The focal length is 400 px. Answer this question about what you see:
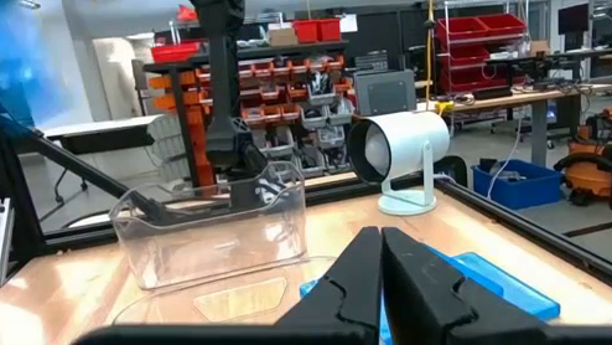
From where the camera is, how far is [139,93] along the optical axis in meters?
4.654

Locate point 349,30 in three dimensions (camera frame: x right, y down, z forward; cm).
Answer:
(47.6, -151.0, 424.5)

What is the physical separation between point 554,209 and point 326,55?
5.429 feet

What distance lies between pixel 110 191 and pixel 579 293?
2.229 feet

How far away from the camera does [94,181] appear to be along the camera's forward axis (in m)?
0.691

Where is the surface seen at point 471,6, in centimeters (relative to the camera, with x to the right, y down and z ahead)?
(183.6, -183.5, 428.2)

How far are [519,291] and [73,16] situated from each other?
5207 mm

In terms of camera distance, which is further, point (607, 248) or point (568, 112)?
point (568, 112)

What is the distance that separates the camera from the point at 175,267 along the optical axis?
1.738ft

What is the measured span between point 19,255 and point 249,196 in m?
0.366

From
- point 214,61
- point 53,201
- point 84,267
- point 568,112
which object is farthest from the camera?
point 53,201

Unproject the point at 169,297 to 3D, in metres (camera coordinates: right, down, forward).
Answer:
(-0.165, 0.151, 0.502)

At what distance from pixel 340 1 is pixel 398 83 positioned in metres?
2.854

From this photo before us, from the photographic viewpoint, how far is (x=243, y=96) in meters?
2.173

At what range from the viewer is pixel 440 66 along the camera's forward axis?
10.640 feet

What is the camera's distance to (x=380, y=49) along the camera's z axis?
4.325 m

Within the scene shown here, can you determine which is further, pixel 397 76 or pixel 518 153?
pixel 518 153

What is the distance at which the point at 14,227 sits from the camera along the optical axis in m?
0.660

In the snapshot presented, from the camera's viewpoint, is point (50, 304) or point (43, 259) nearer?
point (50, 304)

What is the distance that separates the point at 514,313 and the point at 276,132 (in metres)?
2.222

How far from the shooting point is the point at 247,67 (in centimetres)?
215.3

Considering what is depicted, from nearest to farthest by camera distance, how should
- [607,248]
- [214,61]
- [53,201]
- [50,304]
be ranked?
[50,304], [214,61], [607,248], [53,201]

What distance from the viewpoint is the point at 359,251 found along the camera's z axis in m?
0.087
